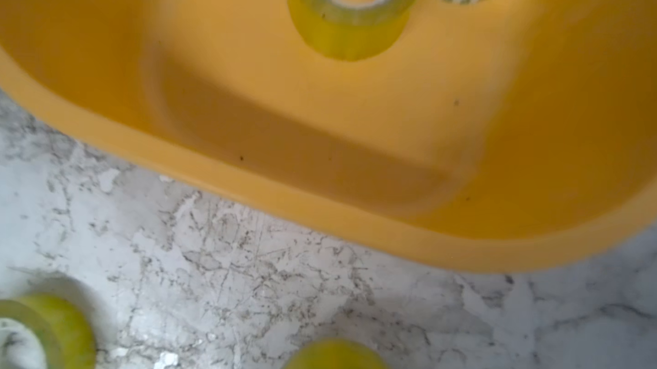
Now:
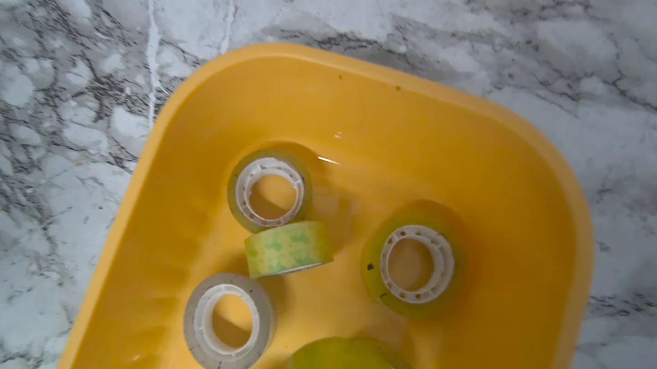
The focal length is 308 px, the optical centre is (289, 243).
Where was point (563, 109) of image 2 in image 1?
out of view
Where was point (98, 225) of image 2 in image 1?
out of view
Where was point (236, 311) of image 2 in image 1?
out of view
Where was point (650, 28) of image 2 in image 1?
out of view
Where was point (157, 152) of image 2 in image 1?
out of view
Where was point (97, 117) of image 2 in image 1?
out of view
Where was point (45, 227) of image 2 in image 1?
out of view
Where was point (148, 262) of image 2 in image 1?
out of view
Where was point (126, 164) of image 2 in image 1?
out of view
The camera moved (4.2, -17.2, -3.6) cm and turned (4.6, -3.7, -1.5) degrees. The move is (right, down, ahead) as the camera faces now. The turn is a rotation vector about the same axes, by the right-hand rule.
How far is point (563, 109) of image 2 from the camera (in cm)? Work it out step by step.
Same point in image 1: out of view, so can't triangulate
Estimated depth ≈ 17.5 cm
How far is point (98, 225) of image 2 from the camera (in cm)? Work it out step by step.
Same point in image 1: out of view, so can't triangulate
Estimated depth ≈ 19.3 cm
